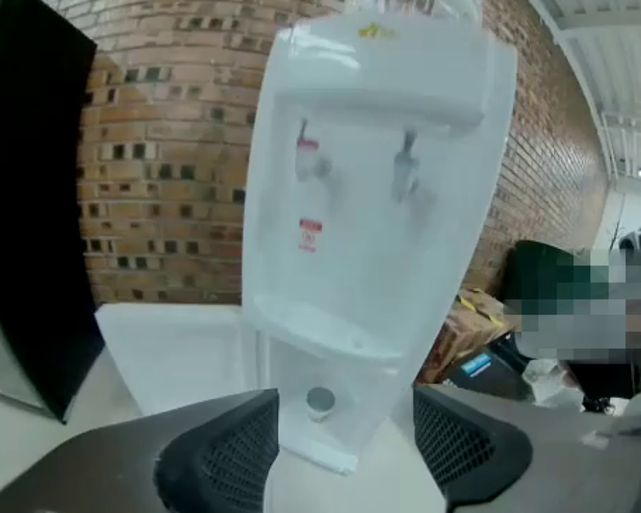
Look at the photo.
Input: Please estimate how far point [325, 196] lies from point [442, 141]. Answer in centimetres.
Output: 14.5
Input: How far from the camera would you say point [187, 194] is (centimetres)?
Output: 58.9
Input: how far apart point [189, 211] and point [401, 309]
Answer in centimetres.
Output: 66.0
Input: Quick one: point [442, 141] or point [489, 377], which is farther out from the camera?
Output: point [489, 377]
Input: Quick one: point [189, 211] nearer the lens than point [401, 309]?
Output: no
